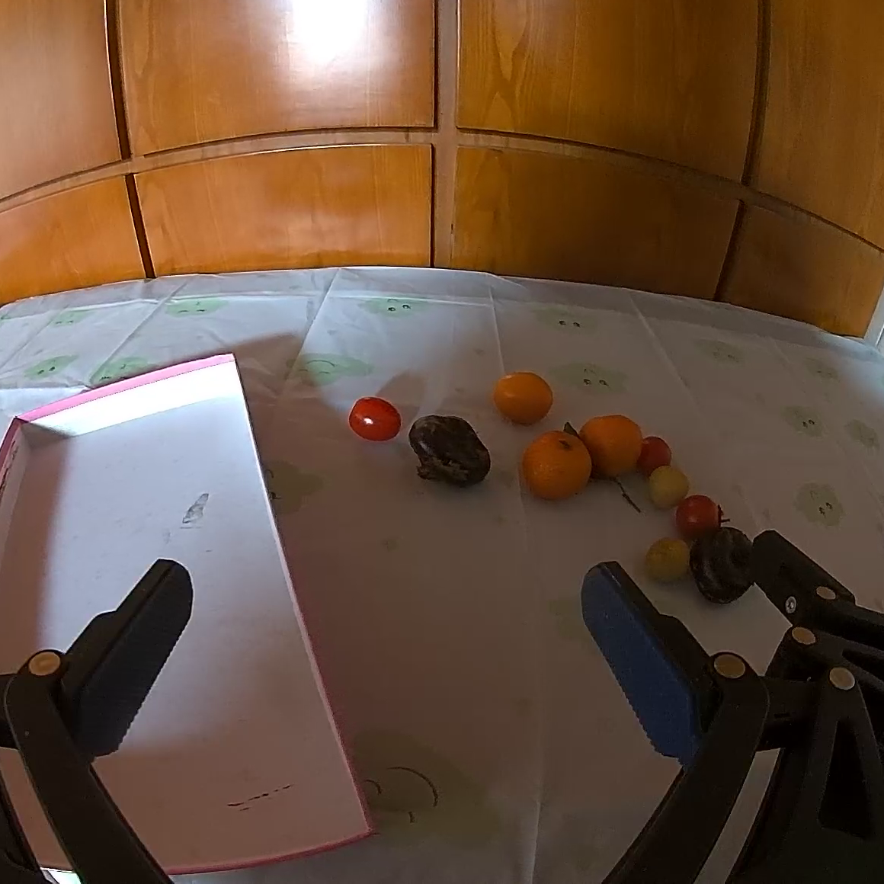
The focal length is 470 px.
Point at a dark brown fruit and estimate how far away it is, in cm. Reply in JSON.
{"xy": [450, 452], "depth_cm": 24.3}
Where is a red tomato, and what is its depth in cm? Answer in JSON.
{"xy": [374, 417], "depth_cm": 27.6}
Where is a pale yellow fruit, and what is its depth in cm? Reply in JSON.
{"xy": [666, 558], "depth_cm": 19.8}
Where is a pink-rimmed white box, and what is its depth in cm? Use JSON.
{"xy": [230, 768], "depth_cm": 13.8}
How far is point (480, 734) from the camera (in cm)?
15.3
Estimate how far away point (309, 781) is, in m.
0.137
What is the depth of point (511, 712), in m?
0.160
